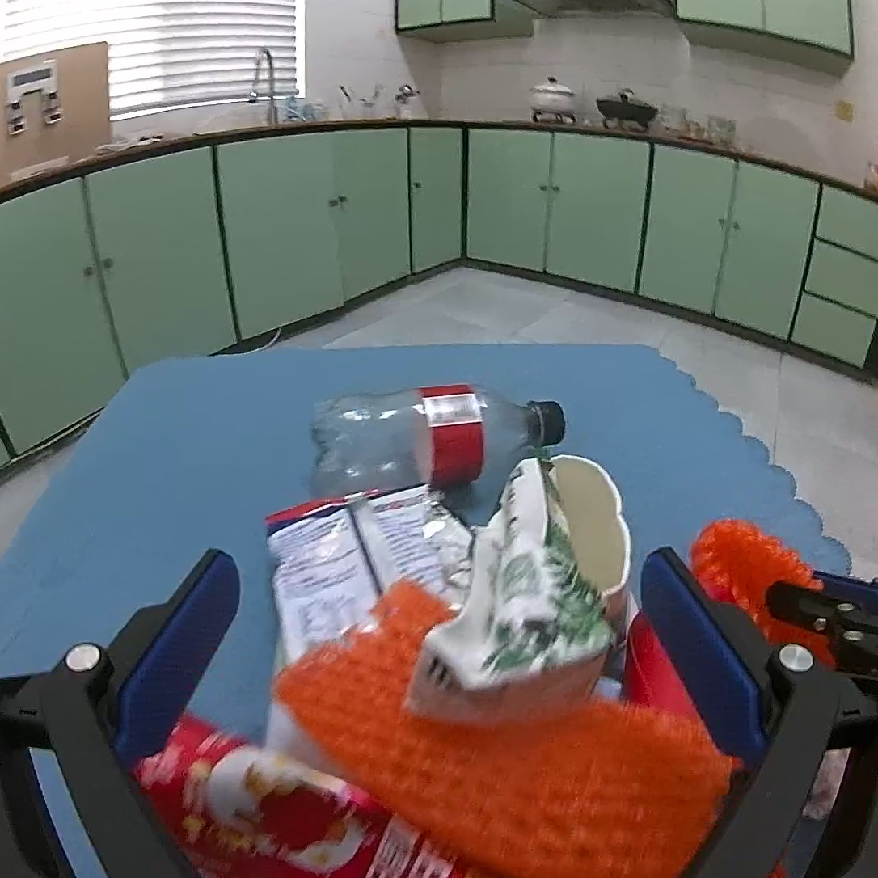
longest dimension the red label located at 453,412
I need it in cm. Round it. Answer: about 6 cm
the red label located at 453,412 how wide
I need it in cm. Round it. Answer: about 3 cm
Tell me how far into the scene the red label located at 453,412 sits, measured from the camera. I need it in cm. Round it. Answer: about 28 cm
